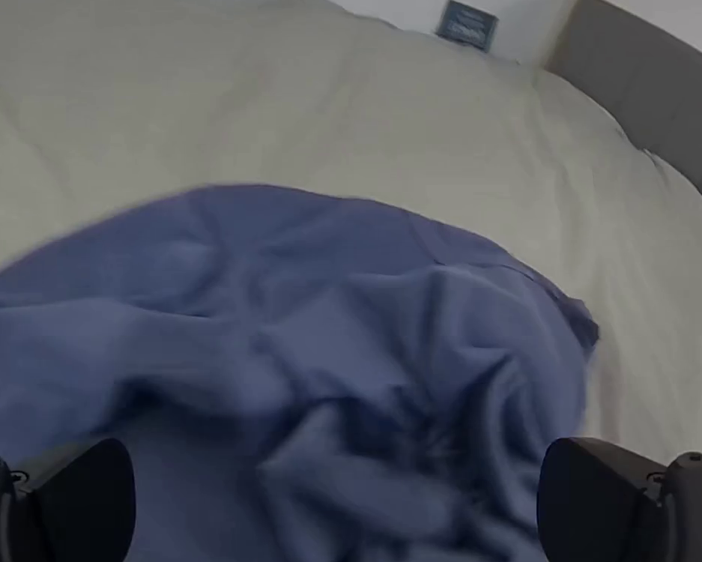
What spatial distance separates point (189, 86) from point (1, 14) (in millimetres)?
405

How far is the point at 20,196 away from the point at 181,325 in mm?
171

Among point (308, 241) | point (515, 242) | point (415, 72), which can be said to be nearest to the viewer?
point (308, 241)

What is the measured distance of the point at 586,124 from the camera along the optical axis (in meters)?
0.758

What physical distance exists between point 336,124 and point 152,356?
1.100 ft

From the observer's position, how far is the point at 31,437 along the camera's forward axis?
0.141m

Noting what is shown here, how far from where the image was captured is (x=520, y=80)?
861 millimetres

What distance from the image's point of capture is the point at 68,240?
0.731ft

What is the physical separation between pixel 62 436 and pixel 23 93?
0.348 m

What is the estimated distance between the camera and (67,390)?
0.501ft

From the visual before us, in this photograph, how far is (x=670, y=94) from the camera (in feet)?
2.406

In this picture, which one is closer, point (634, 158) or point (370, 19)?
point (634, 158)

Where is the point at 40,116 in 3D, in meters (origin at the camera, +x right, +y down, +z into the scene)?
(-0.274, -0.140, 0.290)

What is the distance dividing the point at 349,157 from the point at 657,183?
26.05 inches

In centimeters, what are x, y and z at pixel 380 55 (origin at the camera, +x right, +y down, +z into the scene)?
(5.5, -38.7, 66.9)

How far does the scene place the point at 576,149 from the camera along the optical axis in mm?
623

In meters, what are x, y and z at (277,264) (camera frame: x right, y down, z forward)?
(-0.045, -0.010, 0.258)

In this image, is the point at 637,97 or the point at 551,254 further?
the point at 637,97

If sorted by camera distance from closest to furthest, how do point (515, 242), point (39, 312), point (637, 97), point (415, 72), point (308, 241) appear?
point (39, 312)
point (308, 241)
point (515, 242)
point (415, 72)
point (637, 97)

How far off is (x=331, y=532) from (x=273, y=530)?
2.4 centimetres

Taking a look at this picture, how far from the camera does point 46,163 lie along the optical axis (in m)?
0.260

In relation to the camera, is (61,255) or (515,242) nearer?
(61,255)

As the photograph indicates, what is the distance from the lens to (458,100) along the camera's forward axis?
614mm
